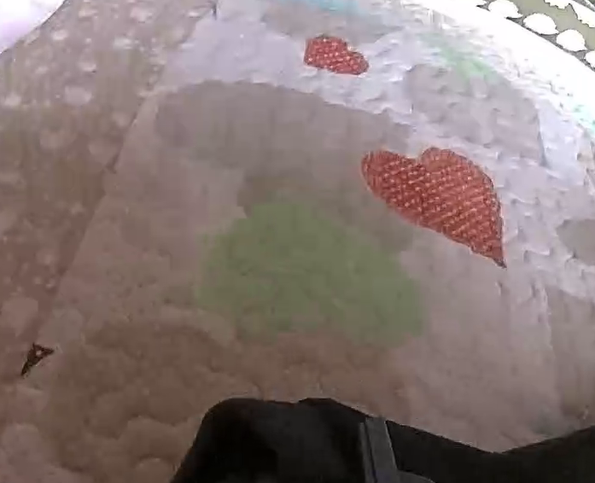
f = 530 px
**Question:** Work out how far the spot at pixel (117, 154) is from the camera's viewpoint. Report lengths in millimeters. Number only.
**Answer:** 237

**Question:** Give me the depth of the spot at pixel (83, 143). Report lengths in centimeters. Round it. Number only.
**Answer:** 23

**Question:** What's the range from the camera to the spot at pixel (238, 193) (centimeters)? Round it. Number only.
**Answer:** 24

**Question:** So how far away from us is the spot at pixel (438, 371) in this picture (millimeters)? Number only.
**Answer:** 209

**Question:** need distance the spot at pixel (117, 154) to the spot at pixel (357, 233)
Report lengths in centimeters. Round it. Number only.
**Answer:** 12

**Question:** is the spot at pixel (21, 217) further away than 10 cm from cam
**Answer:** Yes

